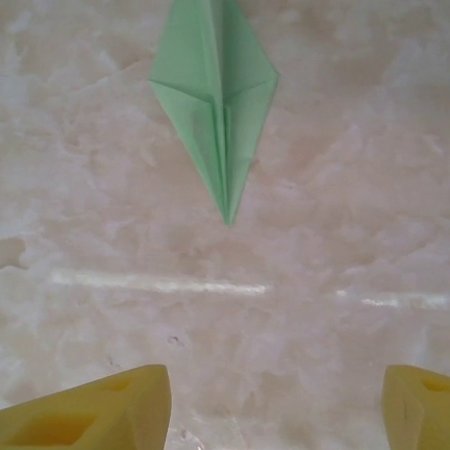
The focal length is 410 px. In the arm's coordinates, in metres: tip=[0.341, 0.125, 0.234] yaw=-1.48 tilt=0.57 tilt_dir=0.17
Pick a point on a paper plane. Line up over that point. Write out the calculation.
Paper plane: at (216, 90)
Spot straight below the gripper: (290, 310)
Gap right in the image ≈ -0.060 m
Gap up in the image ≈ 0.178 m
Image right, in the arm's axes = (cos(yaw), sin(yaw)) = (cos(-1.48), sin(-1.48)) = (0.091, -0.996)
Image up, in the arm's axes = (-sin(yaw), cos(yaw)) = (0.996, 0.091)
Move = gap right · image right + gap up · image up = -0.060 · (0.091, -0.996) + 0.178 · (0.996, 0.091) = (0.172, 0.076) m
Target = tip + move = (0.341, 0.125) + (0.172, 0.076) = (0.513, 0.201) m
Length of the move = √(0.172² + 0.076²) = 0.188 m
Lined up before moving (within 0.02 m)? 0.188 ≥ 0.02, so no
